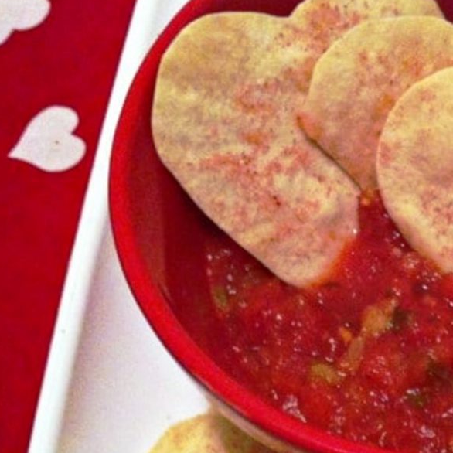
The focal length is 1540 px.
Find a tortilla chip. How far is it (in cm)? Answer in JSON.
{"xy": [252, 141], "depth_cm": 37.8}
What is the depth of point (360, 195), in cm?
38.6
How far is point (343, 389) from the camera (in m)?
0.36
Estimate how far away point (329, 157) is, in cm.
38.5
